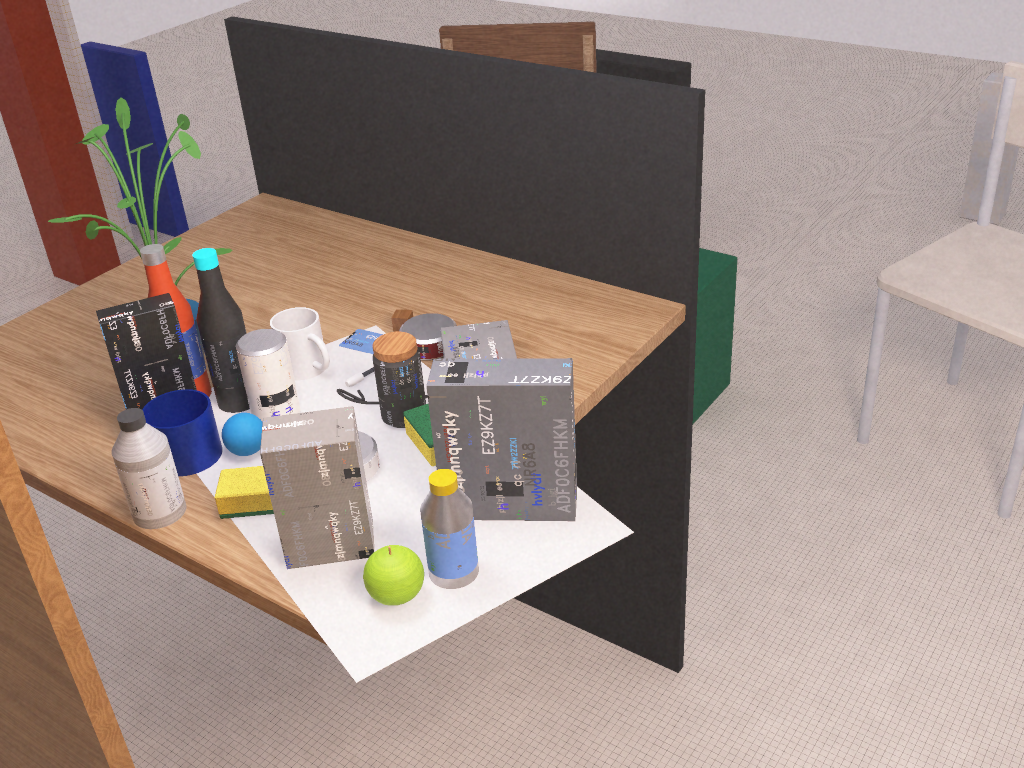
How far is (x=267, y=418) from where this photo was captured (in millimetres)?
1214

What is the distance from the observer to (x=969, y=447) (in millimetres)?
2683

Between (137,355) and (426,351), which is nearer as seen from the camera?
(137,355)

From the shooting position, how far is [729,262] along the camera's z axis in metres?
2.730

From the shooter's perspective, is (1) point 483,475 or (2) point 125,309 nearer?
(1) point 483,475

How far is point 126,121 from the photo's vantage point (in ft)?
5.093

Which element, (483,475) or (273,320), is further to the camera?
(273,320)

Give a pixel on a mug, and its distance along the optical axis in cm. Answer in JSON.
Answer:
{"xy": [190, 438], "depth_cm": 138.6}

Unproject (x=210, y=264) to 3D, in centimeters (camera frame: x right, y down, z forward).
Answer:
(-38.8, -15.4, 141.8)

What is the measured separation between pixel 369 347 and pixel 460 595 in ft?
1.812

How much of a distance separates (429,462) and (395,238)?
2.209ft

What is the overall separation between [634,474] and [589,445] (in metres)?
0.097

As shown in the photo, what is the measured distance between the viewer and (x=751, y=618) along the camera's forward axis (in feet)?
7.409

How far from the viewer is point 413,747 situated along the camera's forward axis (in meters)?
2.040

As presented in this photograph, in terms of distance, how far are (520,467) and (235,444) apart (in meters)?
0.393

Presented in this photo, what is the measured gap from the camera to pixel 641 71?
11.091 feet

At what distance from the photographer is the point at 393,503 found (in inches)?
52.78

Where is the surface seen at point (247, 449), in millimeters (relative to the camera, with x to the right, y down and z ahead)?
(-339, 84, 1412)
